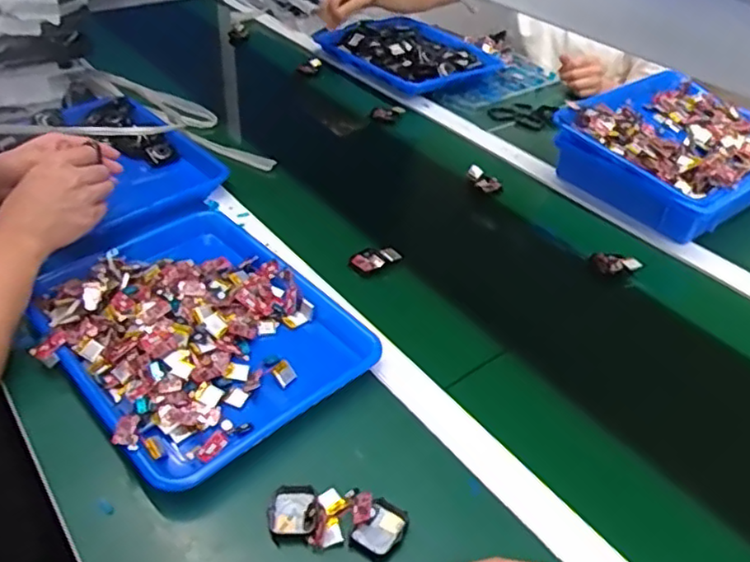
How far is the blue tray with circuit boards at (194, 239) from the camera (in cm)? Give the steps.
Edges: (104, 428), (317, 287)
Real span ≈ 26.1 cm
Apparent span = √((317 − 104)² + (428 − 287)²) = 255 px
Focal length ≈ 630 px
Depth = focal length × real span ÷ apparent span = 630 × 26.1 ÷ 255 = 64.5 cm
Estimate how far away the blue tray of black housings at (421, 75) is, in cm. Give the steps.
Edges: (314, 35), (503, 67)
Real span ≈ 36.2 cm
Apparent span = √((503 − 314)² + (67 − 35)²) = 192 px
Depth = focal length × real span ÷ apparent span = 630 × 36.2 ÷ 192 = 118.8 cm
